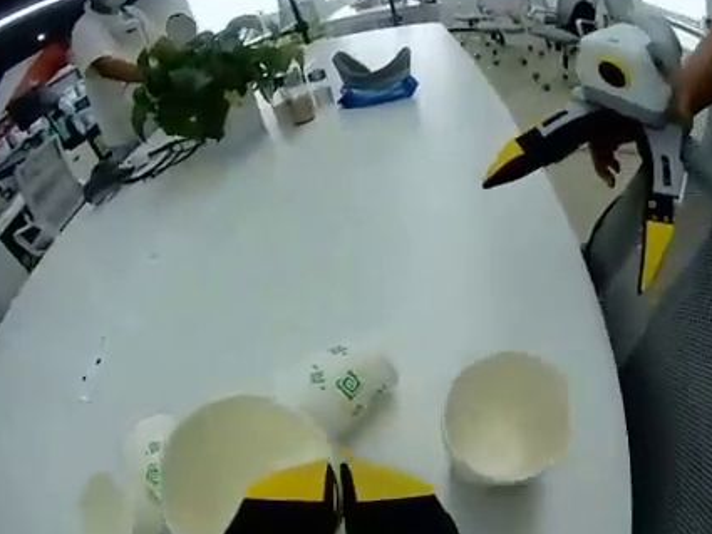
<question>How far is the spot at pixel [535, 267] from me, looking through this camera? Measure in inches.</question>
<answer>I'd estimate 13.2in.</answer>
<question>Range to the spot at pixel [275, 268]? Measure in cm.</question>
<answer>The depth is 42.1cm.</answer>
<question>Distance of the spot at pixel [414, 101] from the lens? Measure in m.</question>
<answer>0.694m, roughly.</answer>
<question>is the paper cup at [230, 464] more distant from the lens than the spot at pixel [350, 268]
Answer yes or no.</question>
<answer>No.</answer>
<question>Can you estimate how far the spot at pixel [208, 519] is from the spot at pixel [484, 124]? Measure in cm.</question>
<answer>About 64.3cm.</answer>
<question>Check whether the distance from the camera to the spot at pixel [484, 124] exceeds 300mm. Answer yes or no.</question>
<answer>Yes.</answer>
